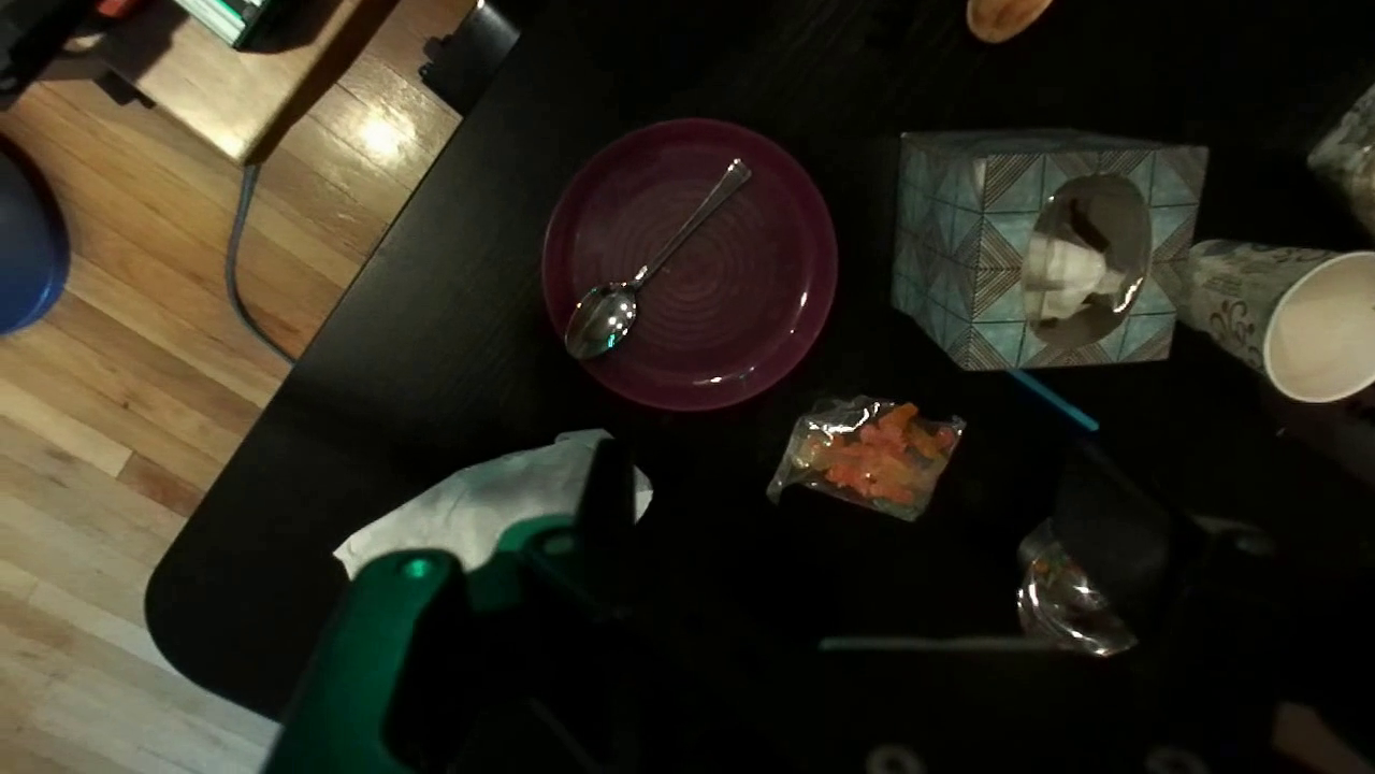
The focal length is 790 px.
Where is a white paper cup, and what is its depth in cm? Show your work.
Position in the image: (1282, 299)
Opposite edges: (1274, 385), (1285, 247)
Apparent size = √((1285 - 1274)² + (385 - 247)²) = 138 px
Actual size ≈ 8.3 cm
Distance from the camera = focal length · actual size / apparent size = 790 · 8.3 / 138 = 47.5 cm
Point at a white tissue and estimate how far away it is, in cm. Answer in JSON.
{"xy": [518, 487], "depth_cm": 55.1}
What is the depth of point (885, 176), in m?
0.506
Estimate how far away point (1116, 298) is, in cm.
42.6
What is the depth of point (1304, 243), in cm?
54.6
